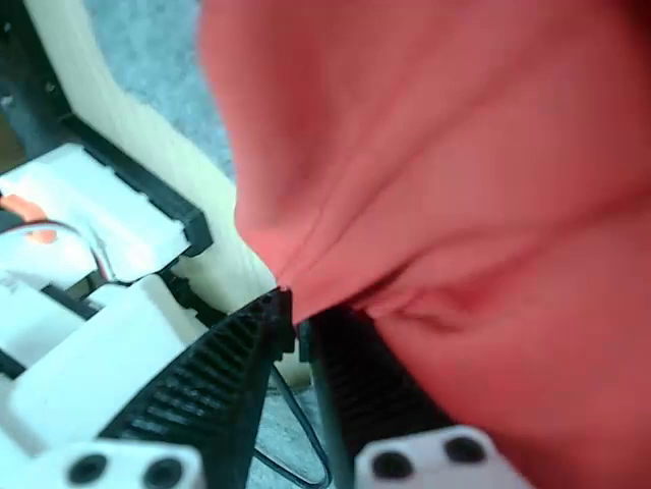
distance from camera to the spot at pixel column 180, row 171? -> 138 millimeters
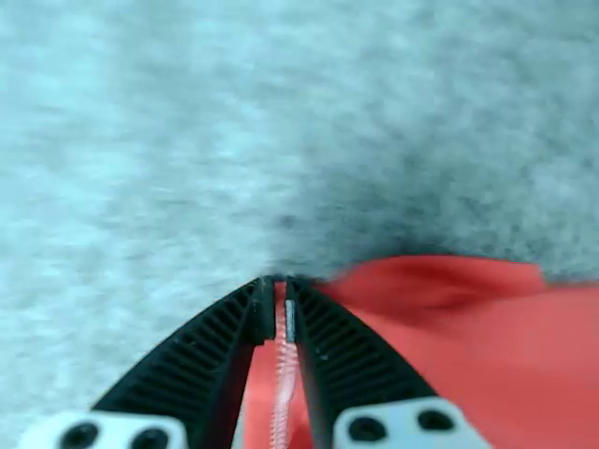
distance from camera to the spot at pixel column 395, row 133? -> 109 millimeters
